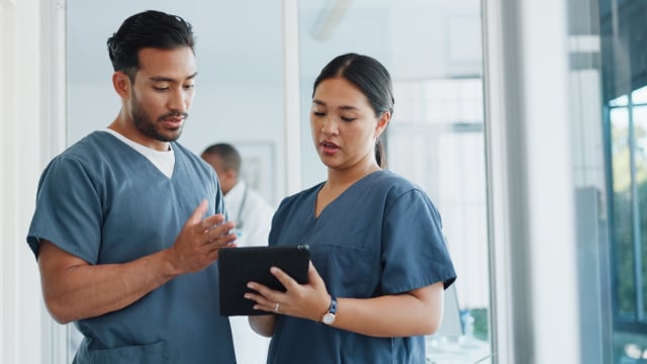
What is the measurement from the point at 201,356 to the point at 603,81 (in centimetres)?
155

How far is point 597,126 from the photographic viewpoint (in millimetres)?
2398

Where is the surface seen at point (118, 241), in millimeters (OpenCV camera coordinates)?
(-410, 118, 1501)

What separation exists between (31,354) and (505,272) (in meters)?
1.72

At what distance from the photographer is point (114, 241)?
150 cm

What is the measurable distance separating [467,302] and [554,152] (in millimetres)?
670

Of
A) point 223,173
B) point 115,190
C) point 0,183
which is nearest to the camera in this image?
point 115,190

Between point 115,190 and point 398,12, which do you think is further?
point 398,12

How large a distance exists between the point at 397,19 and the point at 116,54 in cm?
156

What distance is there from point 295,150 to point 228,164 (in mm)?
1378

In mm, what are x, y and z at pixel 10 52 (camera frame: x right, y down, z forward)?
(-1000, -415, 2395)

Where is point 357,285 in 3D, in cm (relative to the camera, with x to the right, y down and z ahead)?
(6, 20, 143)

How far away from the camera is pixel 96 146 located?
155 cm

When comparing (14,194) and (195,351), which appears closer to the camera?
(195,351)

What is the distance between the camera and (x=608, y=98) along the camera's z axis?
2346mm

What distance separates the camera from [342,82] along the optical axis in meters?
1.49

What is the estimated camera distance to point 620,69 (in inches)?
88.9

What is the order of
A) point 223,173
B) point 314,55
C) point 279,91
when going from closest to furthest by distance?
point 314,55 → point 223,173 → point 279,91

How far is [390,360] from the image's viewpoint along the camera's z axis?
1435 mm

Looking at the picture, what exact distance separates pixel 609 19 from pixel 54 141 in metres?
1.92

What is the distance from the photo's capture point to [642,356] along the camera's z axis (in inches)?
86.0

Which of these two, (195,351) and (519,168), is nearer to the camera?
(195,351)

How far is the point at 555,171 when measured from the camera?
2742 mm
